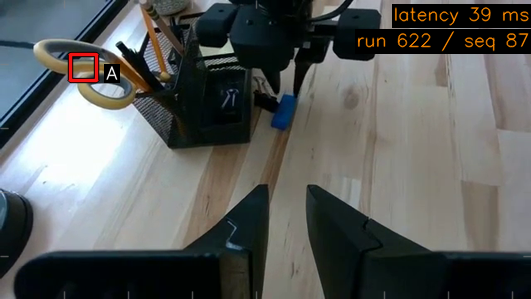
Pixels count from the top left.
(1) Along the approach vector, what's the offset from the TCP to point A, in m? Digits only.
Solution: 0.115
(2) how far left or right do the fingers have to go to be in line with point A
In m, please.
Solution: 0.151 to the left
